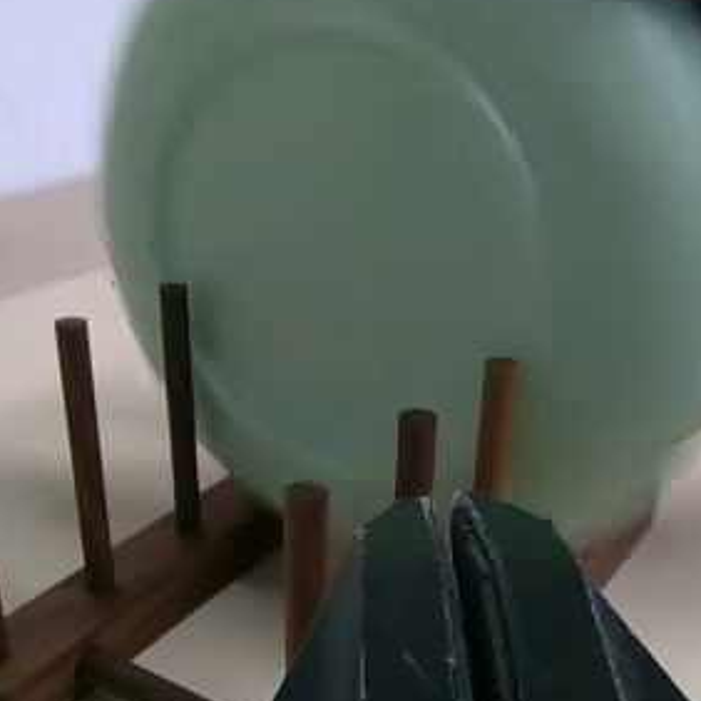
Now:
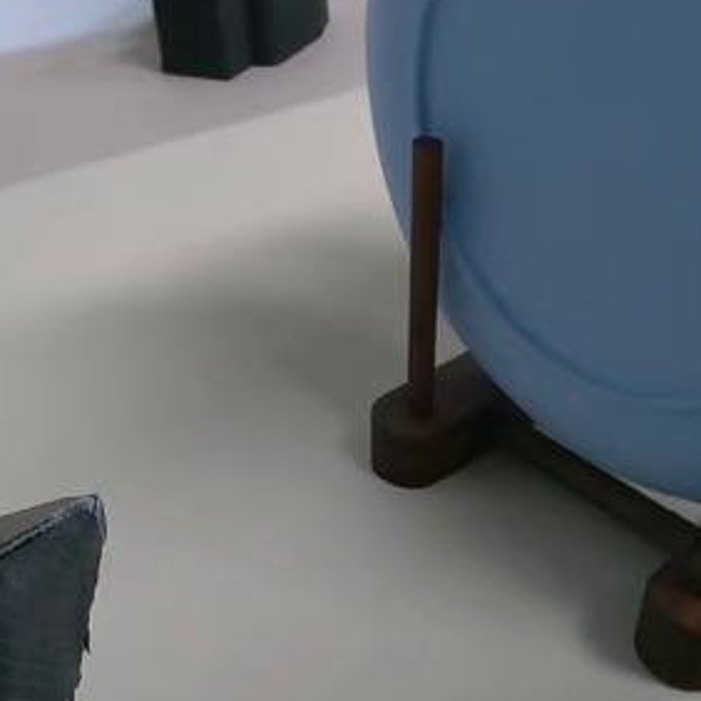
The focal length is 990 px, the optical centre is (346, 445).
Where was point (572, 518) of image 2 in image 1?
out of view
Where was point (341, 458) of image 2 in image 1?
out of view
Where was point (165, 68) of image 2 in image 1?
out of view
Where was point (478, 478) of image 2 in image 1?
out of view
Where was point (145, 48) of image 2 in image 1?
out of view
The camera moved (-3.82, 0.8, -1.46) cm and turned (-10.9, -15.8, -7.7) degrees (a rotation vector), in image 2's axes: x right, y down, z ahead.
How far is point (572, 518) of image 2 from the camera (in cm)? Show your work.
Match in image 1: out of view, so can't triangulate
Depth ≈ 26.6 cm
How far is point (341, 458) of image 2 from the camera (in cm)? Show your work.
Match in image 1: out of view, so can't triangulate
Depth ≈ 28.7 cm
